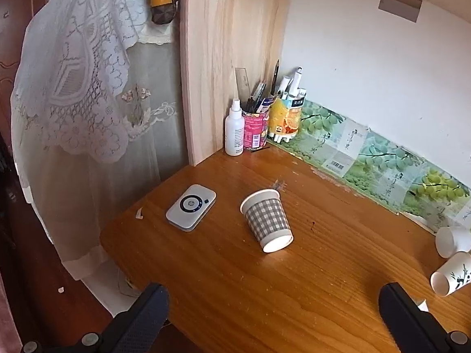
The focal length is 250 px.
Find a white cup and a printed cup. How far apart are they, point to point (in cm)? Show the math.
White cup: at (458, 272), depth ≈ 36.2 cm
Printed cup: at (262, 209), depth ≈ 39.6 cm
Difference in the image plane ≈ 37.7 cm
Depth difference = 39.6 − 36.2 = 3.4 cm
Distance = √(difference in the image plane² + depth difference²) = √(37.7² + 3.4²) = 37.9 cm
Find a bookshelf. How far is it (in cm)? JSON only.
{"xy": [224, 20], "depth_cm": 34.4}
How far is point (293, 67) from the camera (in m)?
0.551
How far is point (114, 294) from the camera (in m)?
0.670
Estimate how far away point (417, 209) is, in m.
0.533
